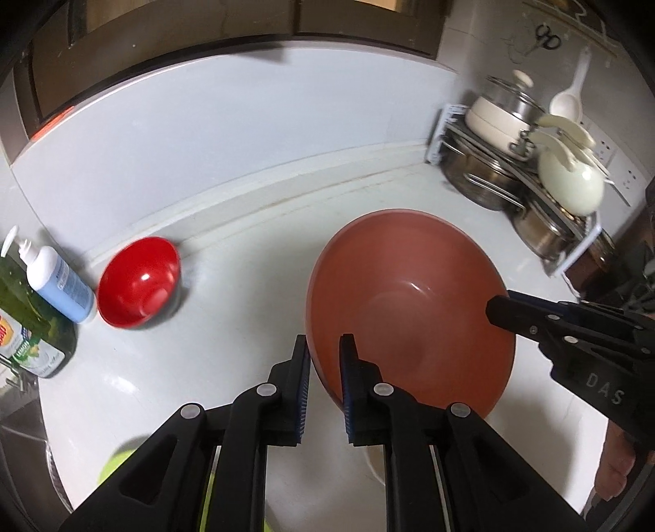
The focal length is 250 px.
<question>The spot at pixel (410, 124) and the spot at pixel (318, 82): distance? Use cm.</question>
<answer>24.4</answer>
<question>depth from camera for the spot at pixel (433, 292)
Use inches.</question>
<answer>6.6</answer>
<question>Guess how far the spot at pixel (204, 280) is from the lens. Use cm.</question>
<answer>30.3</answer>
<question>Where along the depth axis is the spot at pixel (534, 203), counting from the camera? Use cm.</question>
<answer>35.4</answer>
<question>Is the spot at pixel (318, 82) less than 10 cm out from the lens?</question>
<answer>no</answer>
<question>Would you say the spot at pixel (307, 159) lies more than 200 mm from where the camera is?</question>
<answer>yes</answer>
